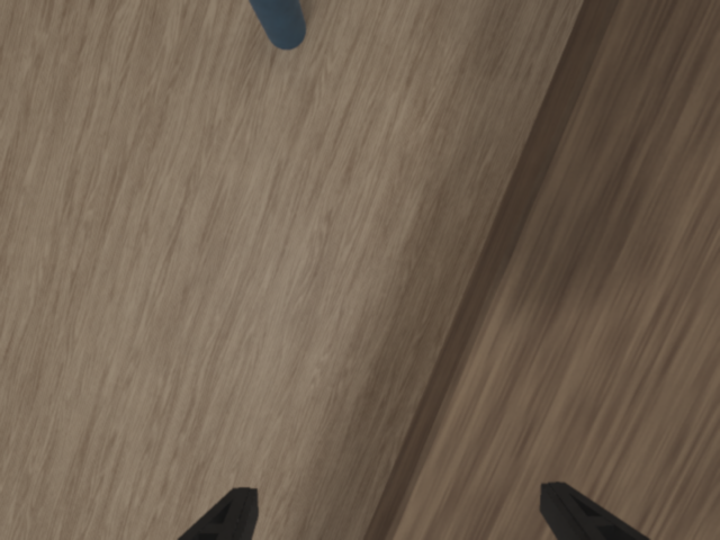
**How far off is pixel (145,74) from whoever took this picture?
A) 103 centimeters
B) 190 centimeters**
A

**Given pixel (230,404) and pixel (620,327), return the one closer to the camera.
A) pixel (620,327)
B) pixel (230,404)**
A

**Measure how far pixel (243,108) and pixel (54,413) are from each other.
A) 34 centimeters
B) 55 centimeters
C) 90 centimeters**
C

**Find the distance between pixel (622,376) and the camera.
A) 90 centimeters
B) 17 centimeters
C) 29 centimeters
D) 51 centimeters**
B

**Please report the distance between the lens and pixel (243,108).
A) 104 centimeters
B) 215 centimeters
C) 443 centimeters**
A

